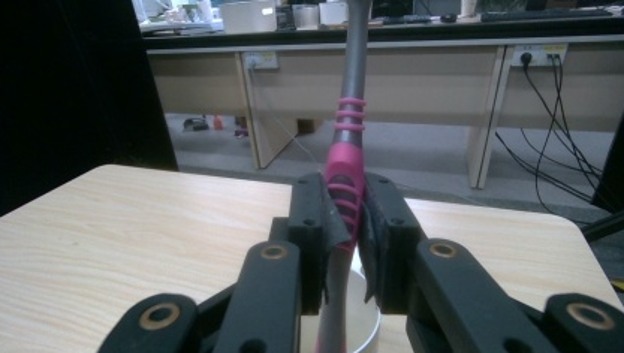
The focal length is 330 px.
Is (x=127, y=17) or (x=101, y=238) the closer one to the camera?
(x=101, y=238)

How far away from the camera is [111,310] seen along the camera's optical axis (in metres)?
0.328

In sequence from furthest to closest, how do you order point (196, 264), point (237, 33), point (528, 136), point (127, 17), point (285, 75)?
1. point (528, 136)
2. point (285, 75)
3. point (237, 33)
4. point (127, 17)
5. point (196, 264)

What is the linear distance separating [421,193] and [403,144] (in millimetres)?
577

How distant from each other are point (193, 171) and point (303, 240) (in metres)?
2.070

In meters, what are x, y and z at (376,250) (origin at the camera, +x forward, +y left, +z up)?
(0.083, -0.016, -0.019)

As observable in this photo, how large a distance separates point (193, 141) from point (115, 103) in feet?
3.409

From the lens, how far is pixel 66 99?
124.3 cm

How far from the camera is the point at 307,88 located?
5.401ft

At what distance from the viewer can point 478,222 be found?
401 mm

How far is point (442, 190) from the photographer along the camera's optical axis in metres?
1.617

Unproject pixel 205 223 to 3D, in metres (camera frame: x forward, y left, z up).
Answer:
(0.447, 0.146, -0.065)

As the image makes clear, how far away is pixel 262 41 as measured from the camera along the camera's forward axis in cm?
136.2

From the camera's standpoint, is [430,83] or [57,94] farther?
[430,83]

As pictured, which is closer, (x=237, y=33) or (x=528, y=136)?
(x=237, y=33)

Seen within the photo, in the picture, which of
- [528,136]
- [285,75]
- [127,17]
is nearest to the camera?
[127,17]

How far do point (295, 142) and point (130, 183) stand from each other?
5.577 feet

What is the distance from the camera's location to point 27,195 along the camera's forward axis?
3.764ft

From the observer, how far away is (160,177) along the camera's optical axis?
578mm

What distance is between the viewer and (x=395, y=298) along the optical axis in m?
0.079

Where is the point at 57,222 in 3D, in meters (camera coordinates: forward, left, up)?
(0.481, 0.380, -0.068)

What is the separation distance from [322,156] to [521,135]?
3.956 ft

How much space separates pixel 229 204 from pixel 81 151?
119.2 centimetres
